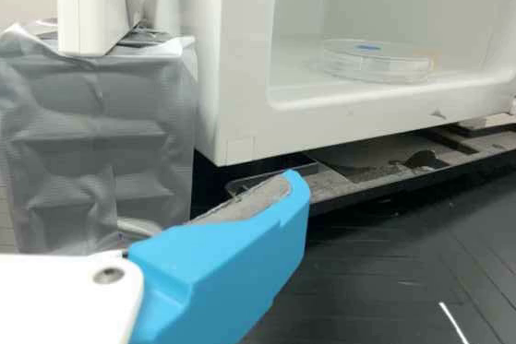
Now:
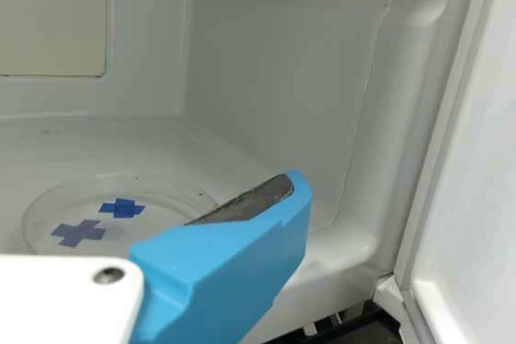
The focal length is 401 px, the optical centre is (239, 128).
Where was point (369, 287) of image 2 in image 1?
[509, 102]
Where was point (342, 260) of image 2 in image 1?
[496, 80]
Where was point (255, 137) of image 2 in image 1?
[403, 30]
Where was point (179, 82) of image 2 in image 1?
[320, 7]
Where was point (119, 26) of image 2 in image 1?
out of view
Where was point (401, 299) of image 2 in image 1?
out of view
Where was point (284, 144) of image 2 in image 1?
[433, 27]
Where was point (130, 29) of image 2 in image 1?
out of view
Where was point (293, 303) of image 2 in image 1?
[471, 99]
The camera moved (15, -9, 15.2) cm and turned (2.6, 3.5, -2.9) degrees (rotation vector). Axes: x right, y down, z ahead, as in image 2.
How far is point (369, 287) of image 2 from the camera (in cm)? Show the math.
In image 1: (509, 102)
Lens distortion: small
Corrected for the turn = (509, 102) rotated by (-2.6, -3.5, 2.9) degrees = (475, 133)
Shift in y = 133 - 287 = -154 px
Pixels from centre = 133 - 128 = 5 px
Depth = (focal length * move down - pixels from centre * move ahead) / shift = (401 * (-9) - 5 * 15.2) / (-154) = (-3609 - 76) / (-154) = -3685 / (-154) = 23.9 cm
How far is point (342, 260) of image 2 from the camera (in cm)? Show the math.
In image 1: (496, 80)
Lens distortion: small
Corrected for the turn = (496, 80) rotated by (-2.6, -3.5, 2.9) degrees = (463, 112)
Shift in y = 112 - 260 = -148 px
Pixels from centre = 112 - 128 = -16 px
Depth = (focal length * move down - pixels from centre * move ahead) / shift = (401 * (-9) - (-16) * 15.2) / (-148) = (-3609 - (-243.2)) / (-148) = -3365.8 / (-148) = 22.7 cm
